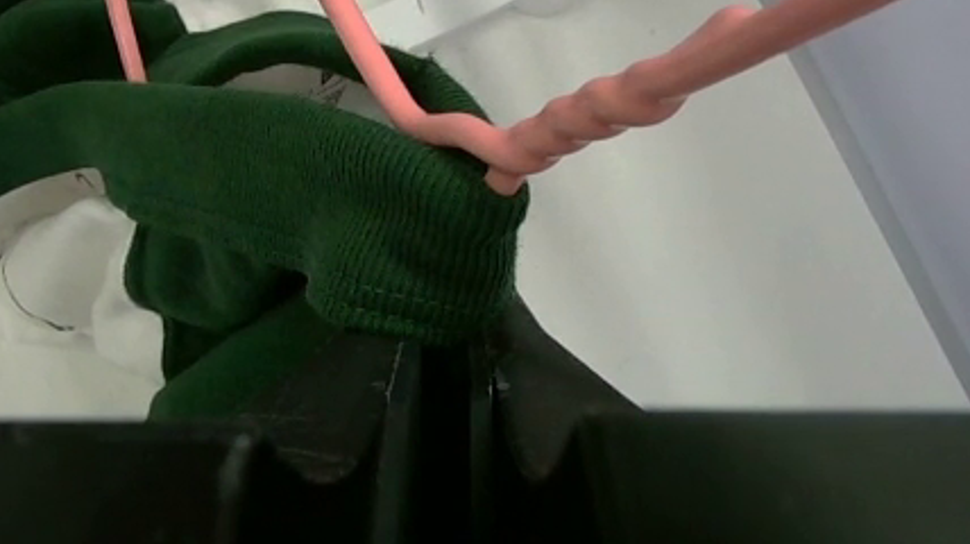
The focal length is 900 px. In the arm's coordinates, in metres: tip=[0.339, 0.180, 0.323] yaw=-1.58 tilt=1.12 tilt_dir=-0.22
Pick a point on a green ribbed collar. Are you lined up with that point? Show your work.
Green ribbed collar: at (318, 200)
Spot straight below the gripper: (206, 325)
Offset right in the image ≈ -0.028 m (as if seen from straight overhead; perspective puts the point's pixel right of the landing spot)
Offset up in the image ≈ 0.007 m
Image right, in the arm's axes = (cos(yaw), sin(yaw)) = (cos(-1.58), sin(-1.58)) = (-0.009, -1.000)
Image up, in the arm's axes = (-sin(yaw), cos(yaw)) = (1.000, -0.009)
Move = offset right * image right + offset up * image up = -0.028 * (-0.009, -1.000) + 0.007 * (1.000, -0.009) = (0.007, 0.028) m
Goal = tip + move = (0.339, 0.180) + (0.007, 0.028) = (0.346, 0.208) m
Length of the move = sqrt(0.007^2 + 0.028^2) = 0.029 m
Lined up (within 0.02 m)? 0.029 >= 0.02, so no
